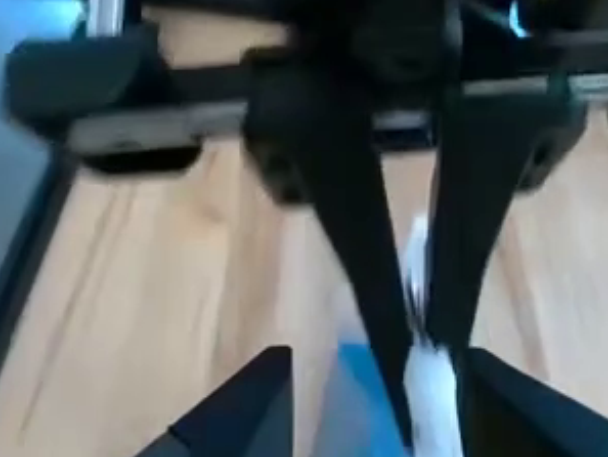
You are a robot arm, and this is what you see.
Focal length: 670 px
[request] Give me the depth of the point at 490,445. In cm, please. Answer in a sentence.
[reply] From the lens, the point at 490,445 is about 8.6 cm away.
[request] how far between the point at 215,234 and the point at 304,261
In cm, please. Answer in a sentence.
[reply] As the crow flies, the point at 215,234 to the point at 304,261 is 5.4 cm.
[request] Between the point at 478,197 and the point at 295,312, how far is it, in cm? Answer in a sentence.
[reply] A straight line from the point at 295,312 to the point at 478,197 would be 22.2 cm long.
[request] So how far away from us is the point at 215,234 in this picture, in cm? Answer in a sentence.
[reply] The point at 215,234 sits 38.9 cm from the camera.
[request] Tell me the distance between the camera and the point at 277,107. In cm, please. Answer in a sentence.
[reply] The depth of the point at 277,107 is 14.8 cm.
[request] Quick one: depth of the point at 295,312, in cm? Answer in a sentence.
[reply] The distance between the lens and the point at 295,312 is 35.7 cm.
